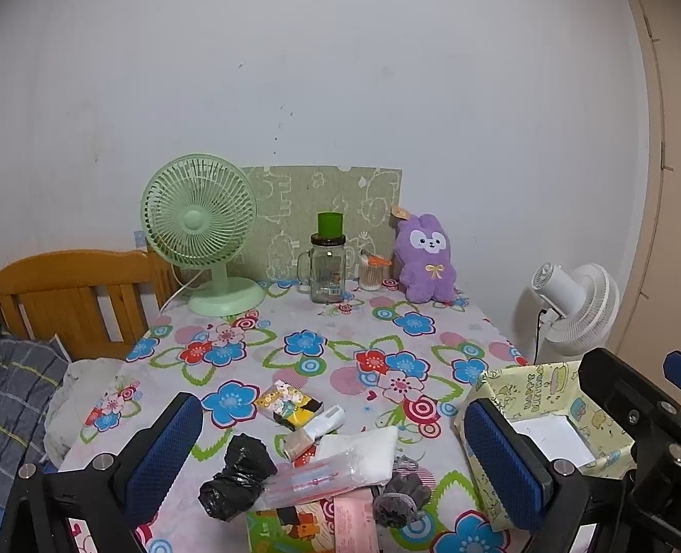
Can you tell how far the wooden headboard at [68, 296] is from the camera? 686 mm from the camera.
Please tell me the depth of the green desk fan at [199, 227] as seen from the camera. Around 499 mm.
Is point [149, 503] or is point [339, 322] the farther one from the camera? Point [339, 322].
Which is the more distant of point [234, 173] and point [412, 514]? It's point [234, 173].
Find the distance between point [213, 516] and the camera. About 206 mm.
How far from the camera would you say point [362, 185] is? Around 741 mm.
